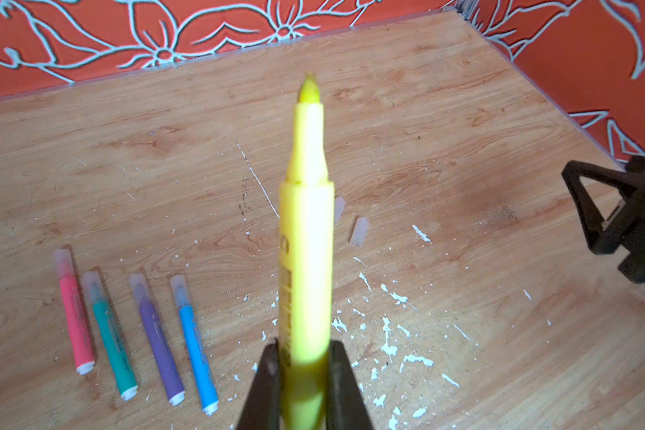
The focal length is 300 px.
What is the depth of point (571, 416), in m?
0.312
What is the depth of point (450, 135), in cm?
49.7
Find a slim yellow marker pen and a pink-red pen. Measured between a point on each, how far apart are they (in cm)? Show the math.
Slim yellow marker pen: at (307, 191), depth ~ 7.5 cm
Pink-red pen: at (74, 308), depth ~ 31.9 cm
Difference in the image plane ~ 26.8 cm
Depth difference = 31.9 - 7.5 = 24.4 cm
Distance = sqrt(difference in the image plane**2 + depth difference**2) = sqrt(26.8**2 + 24.4**2) = 36.2 cm
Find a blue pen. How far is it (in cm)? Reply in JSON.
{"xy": [206, 386], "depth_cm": 29.3}
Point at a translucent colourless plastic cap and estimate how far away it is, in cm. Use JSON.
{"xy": [179, 284], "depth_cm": 34.0}
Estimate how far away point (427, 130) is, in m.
0.499
